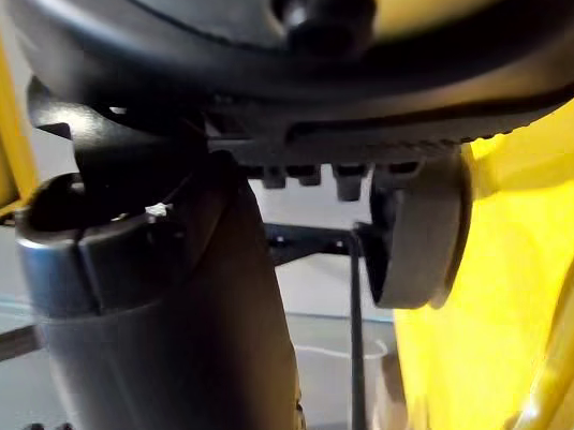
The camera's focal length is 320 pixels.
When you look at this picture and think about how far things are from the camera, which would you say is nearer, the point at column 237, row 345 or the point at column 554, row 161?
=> Pretty sure it's the point at column 237, row 345.
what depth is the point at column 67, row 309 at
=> Roughly 5.2 centimeters from the viewpoint.
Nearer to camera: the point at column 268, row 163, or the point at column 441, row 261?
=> It looks like the point at column 268, row 163 is nearer.
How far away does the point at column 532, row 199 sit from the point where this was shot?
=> Its depth is about 12.7 centimeters.
